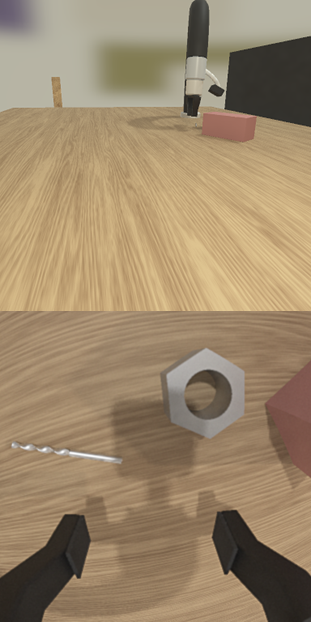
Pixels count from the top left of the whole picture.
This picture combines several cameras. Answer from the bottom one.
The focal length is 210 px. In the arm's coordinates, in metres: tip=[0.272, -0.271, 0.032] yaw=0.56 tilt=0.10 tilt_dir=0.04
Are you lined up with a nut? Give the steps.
Nut: at (222, 401)
Spot straight below the gripper: (144, 484)
Gap right in the picture ~ 0.042 m
Gap up in the picture ~ 0.055 m
Picture right, in the arm's axes = (cos(yaw), sin(yaw)) = (cos(0.56), sin(0.56)) = (0.847, 0.531)
Picture up, in the arm's axes = (-sin(yaw), cos(yaw)) = (-0.531, 0.847)
Move = gap right * picture right + gap up * picture up = 0.042 * (0.847, 0.531) + 0.055 * (-0.531, 0.847) = (0.006, 0.069) m
Target = tip + move = (0.272, -0.271) + (0.006, 0.069) = (0.278, -0.202) m
Length of the move = sqrt(0.006**2 + 0.069**2) = 0.069 m
Lined up (within 0.02 m)? 0.069 >= 0.02, so no
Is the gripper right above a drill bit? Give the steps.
Drill bit: at (71, 452)
Spot straight below the gripper: (144, 484)
Gap right in the picture ~ -0.042 m
Gap up in the picture ~ 0.027 m
Picture right, in the arm's axes = (cos(yaw), sin(yaw)) = (cos(0.56), sin(0.56)) = (0.847, 0.531)
Picture up, in the arm's axes = (-sin(yaw), cos(yaw)) = (-0.531, 0.847)
Move = gap right * picture right + gap up * picture up = -0.042 * (0.847, 0.531) + 0.027 * (-0.531, 0.847) = (-0.050, 0.001) m
Target = tip + move = (0.272, -0.271) + (-0.050, 0.001) = (0.222, -0.270) m
Length of the move = sqrt((-0.050)**2 + 0.001**2) = 0.050 m
Lined up (within 0.02 m)? 0.050 >= 0.02, so no
